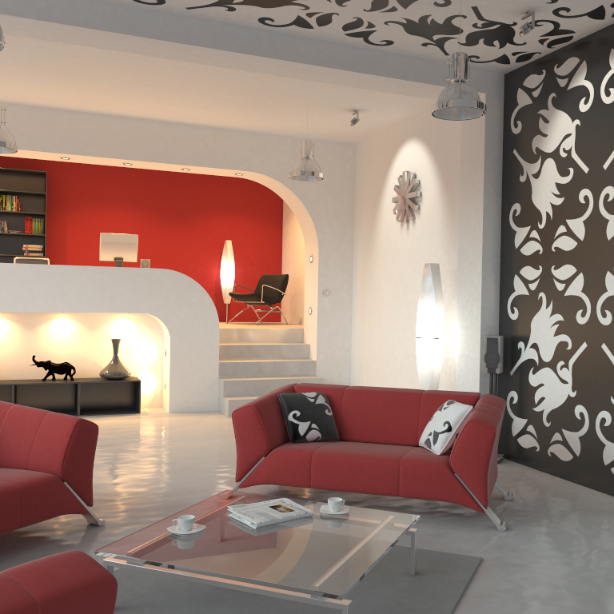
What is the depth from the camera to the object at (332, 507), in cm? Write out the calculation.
Edges: (319, 509), (348, 509)
Actual size parallel to the image plane ≈ 15.3 cm
Size in the image = 348 - 319 = 29 px
Focal length ≈ 710 px
Depth = focal length × actual size / size in the image = 710 × 15.3 / 29 = 374.6 cm
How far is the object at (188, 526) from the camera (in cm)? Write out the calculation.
Edges: (169, 532), (204, 525)
Actual size parallel to the image plane ≈ 16.8 cm
Size in the image = √((204 - 169)² + (532 - 525)²) = 36 px
Depth = focal length × actual size / size in the image = 710 × 16.8 / 36 = 331.3 cm
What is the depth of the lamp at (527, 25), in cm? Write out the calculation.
Edges: (534, 11), (520, 36)
Actual size parallel to the image plane ≈ 20.5 cm
Size in the image = √((534 - 520)² + (36 - 11)²) = 29 px
Depth = focal length × actual size / size in the image = 710 × 20.5 / 29 = 501.9 cm
